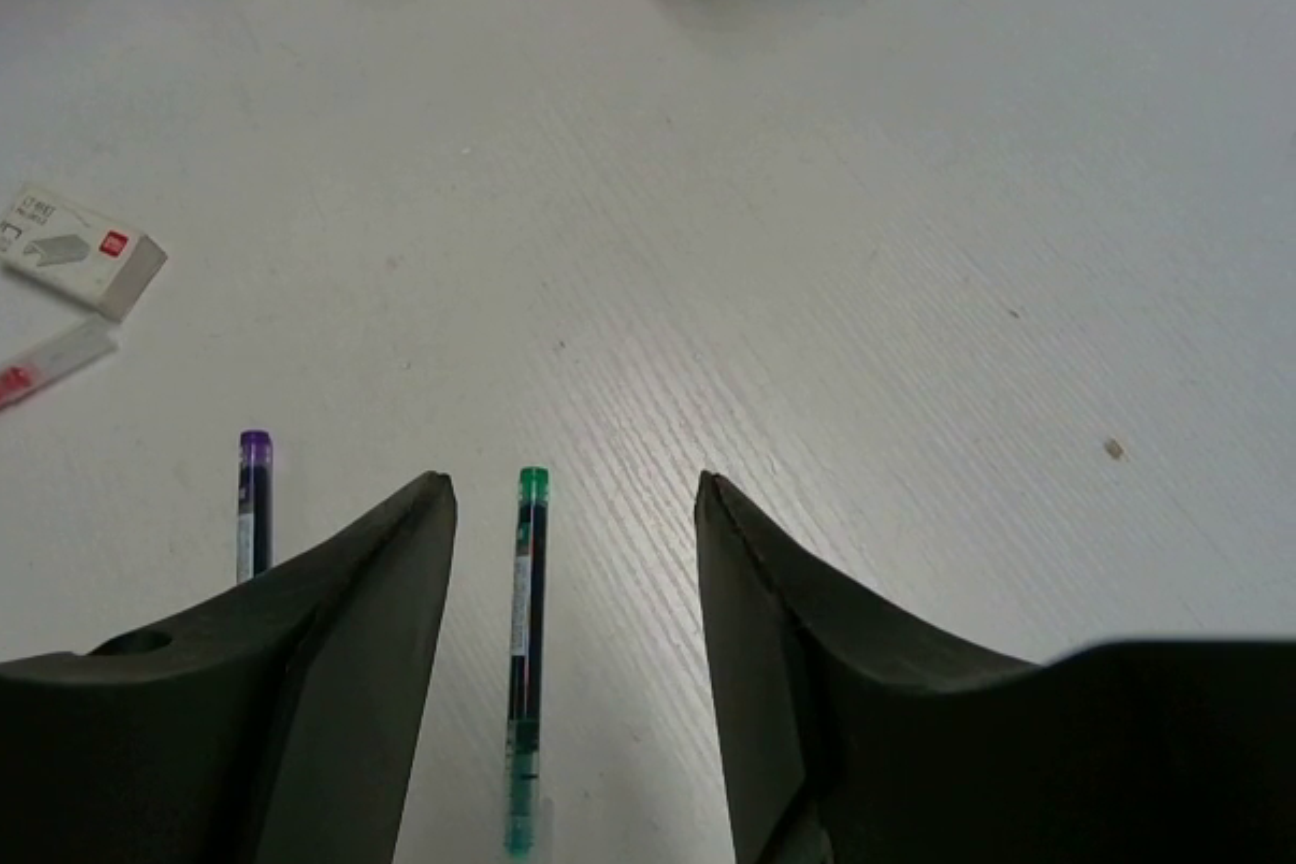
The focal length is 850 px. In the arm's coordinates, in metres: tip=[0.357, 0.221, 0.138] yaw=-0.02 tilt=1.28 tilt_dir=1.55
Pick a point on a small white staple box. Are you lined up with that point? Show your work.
Small white staple box: pixel (61, 243)
Where the gripper would land, going straight down: (594, 605)
Gap right in the picture ~ -0.191 m
Gap up in the picture ~ 0.122 m
Picture right, in the arm's axes = (cos(yaw), sin(yaw)) = (cos(-0.02), sin(-0.02)) = (1.000, -0.020)
Picture up, in the arm's axes = (-sin(yaw), cos(yaw)) = (0.020, 1.000)
Move = gap right * picture right + gap up * picture up = -0.191 * (1.000, -0.020) + 0.122 * (0.020, 1.000) = (-0.189, 0.126) m
New position = tip + move = (0.357, 0.221) + (-0.189, 0.126) = (0.168, 0.347) m
Length of the move = sqrt((-0.189)**2 + 0.126**2) = 0.227 m
Lined up (within 0.02 m)? 0.227 >= 0.02, so no
